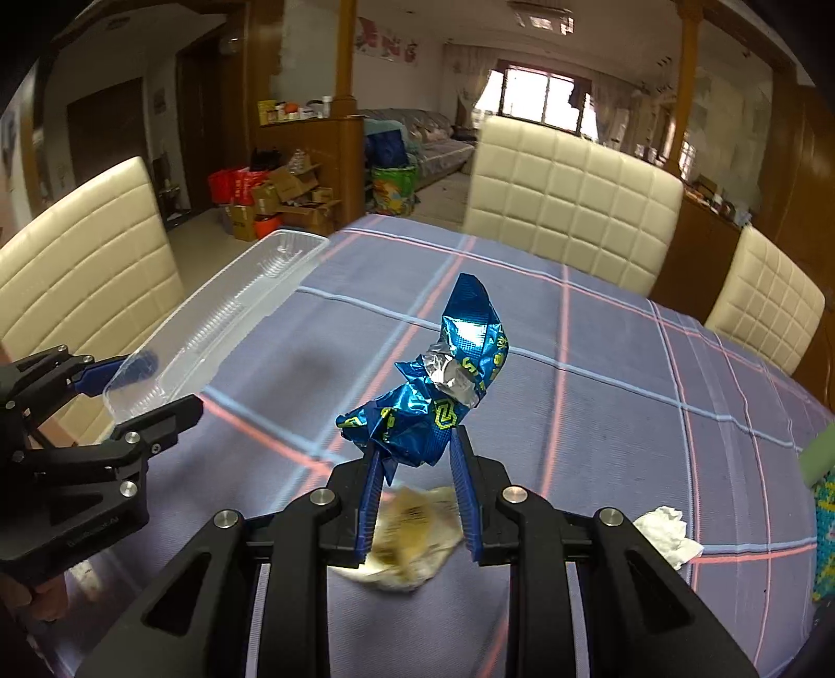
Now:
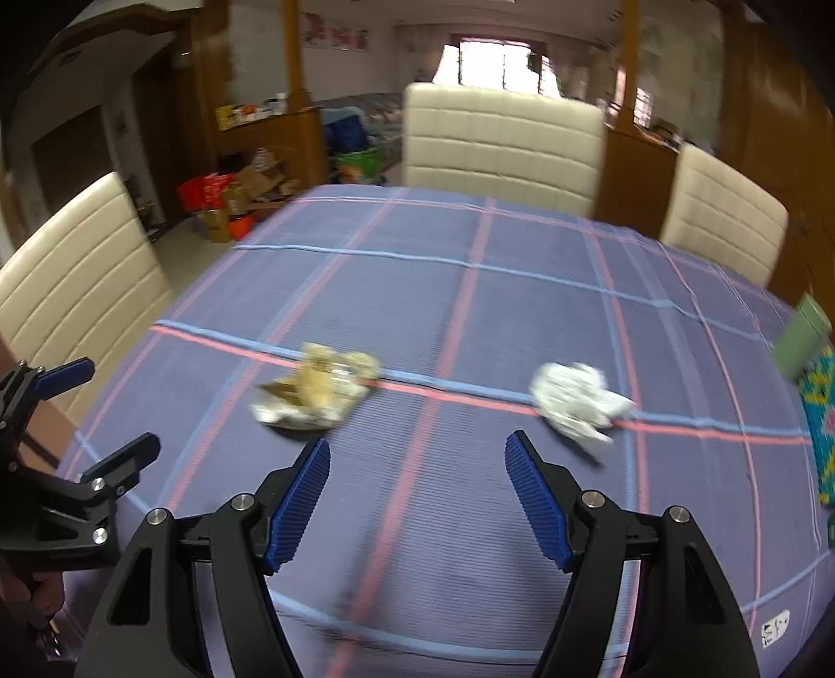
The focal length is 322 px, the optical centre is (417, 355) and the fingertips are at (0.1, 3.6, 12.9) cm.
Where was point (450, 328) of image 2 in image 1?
[547, 457]
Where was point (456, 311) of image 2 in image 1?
[551, 432]
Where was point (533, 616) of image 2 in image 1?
out of view
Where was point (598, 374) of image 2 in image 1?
[679, 520]
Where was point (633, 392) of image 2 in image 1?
[696, 525]
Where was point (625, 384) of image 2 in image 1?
[692, 518]
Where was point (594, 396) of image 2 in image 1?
[678, 550]
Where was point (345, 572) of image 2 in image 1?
out of view
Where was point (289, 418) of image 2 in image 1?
[381, 580]
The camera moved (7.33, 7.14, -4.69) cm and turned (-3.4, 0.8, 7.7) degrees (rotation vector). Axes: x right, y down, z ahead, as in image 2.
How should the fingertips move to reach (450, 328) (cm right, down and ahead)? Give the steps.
Same point in image 1: (547, 457)
Lens distortion: too large to triangulate
Depth ≈ 27.2 cm
Right of the camera = (x - centre x) × depth / focal length = (450 - 417) × 27.2 / 322 = 2.8 cm
Down from the camera = (y - centre y) × depth / focal length = (328 - 355) × 27.2 / 322 = -2.3 cm
From the fingertips = (right, down, depth) - fingertips = (2.8, -2.3, 27.2) - (0.1, 3.6, 12.9) = (2.7, -5.9, 14.3) cm
Would closing now pinch that exact spot? no
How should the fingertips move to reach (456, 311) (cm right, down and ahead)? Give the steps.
Same point in image 1: (551, 432)
Lens distortion: too large to triangulate
Depth ≈ 28.7 cm
Right of the camera = (x - centre x) × depth / focal length = (456 - 417) × 28.7 / 322 = 3.5 cm
Down from the camera = (y - centre y) × depth / focal length = (311 - 355) × 28.7 / 322 = -3.9 cm
From the fingertips = (right, down, depth) - fingertips = (3.5, -3.9, 28.7) - (0.1, 3.6, 12.9) = (3.4, -7.5, 15.8) cm
Would closing now pinch that exact spot? no
